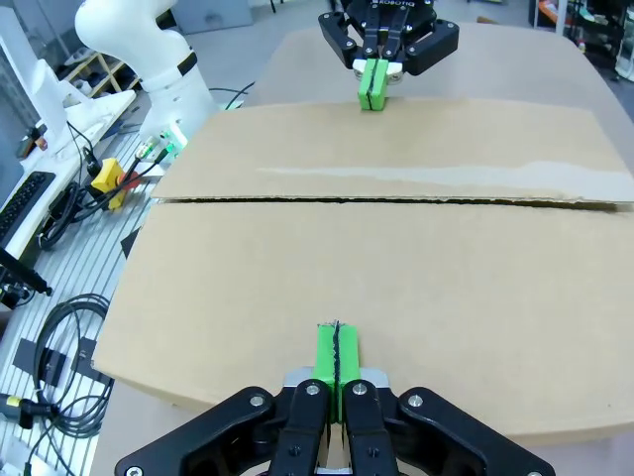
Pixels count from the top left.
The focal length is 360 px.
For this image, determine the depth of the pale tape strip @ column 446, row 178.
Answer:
20 centimeters
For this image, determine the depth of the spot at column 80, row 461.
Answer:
37 centimeters
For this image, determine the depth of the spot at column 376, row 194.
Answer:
20 centimeters
